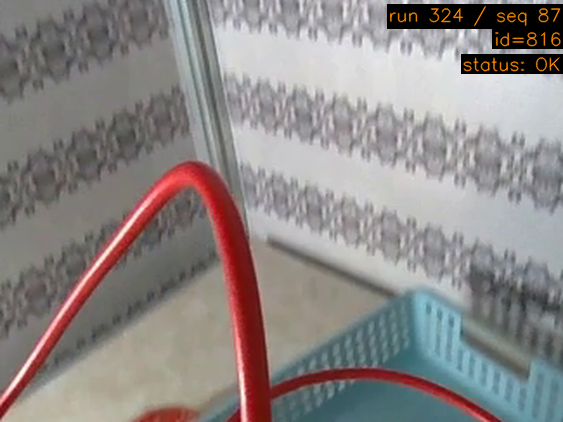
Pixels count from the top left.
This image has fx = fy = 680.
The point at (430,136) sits 711 millimeters from the camera.
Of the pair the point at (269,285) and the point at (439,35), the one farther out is the point at (269,285).
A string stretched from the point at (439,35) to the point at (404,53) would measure 45 millimeters.
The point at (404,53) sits 686 millimeters from the camera.
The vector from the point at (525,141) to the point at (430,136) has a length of 103 millimeters.
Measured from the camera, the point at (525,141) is 638 millimeters away.
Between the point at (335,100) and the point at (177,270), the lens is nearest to the point at (335,100).
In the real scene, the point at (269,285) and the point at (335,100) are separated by 257 millimeters, point to point.
